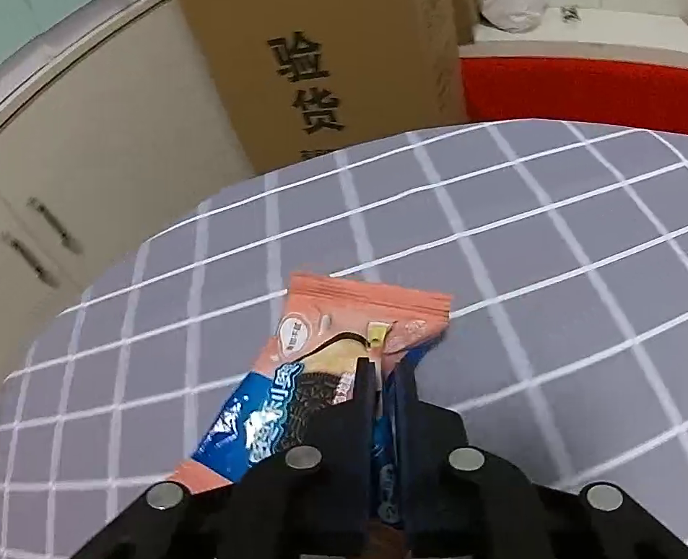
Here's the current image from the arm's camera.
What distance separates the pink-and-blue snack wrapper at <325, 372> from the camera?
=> around 13.9 centimeters
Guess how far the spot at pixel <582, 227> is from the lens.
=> around 15.8 centimeters
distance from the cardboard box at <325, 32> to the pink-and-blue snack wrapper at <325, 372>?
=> around 71.4 centimeters
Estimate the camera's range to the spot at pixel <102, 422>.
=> around 16.5 centimeters
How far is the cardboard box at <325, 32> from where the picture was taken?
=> around 69.0 centimeters
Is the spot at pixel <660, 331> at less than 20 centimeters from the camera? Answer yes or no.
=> yes
